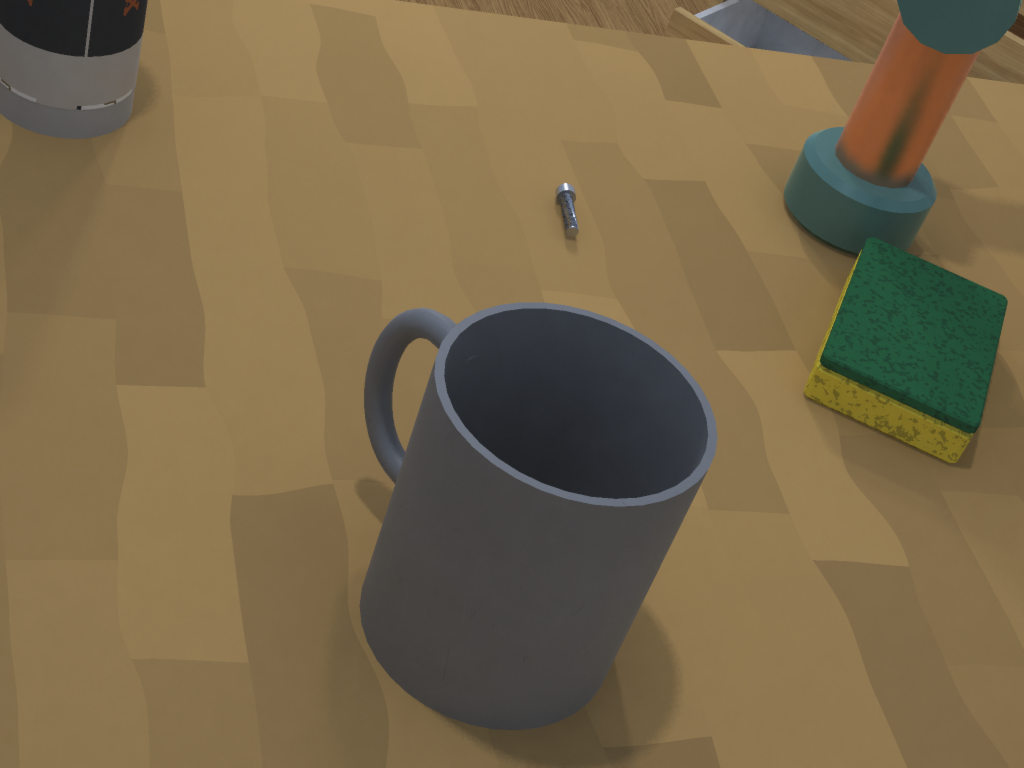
Operator: Depth of the mug at (506, 548) from the viewer? [cm] Round it. Return JSON.
Robot: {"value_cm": 47}
Operator: Which object lies further away from the lens, the spot at (467, 569) or the sponge at (910, 350)? Return JSON.
Robot: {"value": "sponge at (910, 350)"}
Operator: Between the bolt at (568, 208) and the mug at (506, 548), what's the distance? [cm] Round it. Return JSON.
Robot: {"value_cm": 31}
Operator: How far back from the lens is the bolt at (568, 208)? [cm] Round it. Return JSON.
Robot: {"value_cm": 75}
Operator: How much distance separates the camera from the spot at (506, 339)? [cm] Round it. Return JSON.
Robot: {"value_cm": 52}
Operator: I'd like the distance from the camera to the spot at (517, 467). [cm] Round it. Return JSON.
Robot: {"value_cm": 56}
